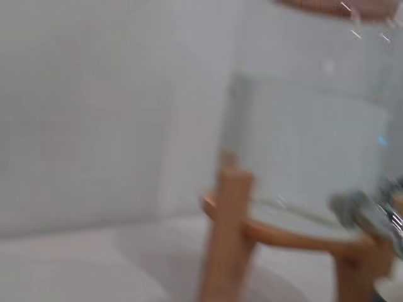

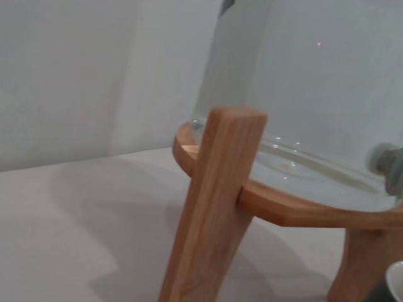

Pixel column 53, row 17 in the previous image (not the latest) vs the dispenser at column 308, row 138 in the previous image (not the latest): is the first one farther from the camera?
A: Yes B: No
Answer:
A: Yes
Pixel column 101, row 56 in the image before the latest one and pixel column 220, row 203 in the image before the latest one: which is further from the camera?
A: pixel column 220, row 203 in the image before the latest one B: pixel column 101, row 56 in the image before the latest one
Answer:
B: pixel column 101, row 56 in the image before the latest one
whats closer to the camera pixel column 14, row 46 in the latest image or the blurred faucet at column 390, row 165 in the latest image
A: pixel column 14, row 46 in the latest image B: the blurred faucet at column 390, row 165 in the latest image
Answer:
B: the blurred faucet at column 390, row 165 in the latest image
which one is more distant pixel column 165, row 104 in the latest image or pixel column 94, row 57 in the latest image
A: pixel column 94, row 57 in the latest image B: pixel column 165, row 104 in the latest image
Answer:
B: pixel column 165, row 104 in the latest image
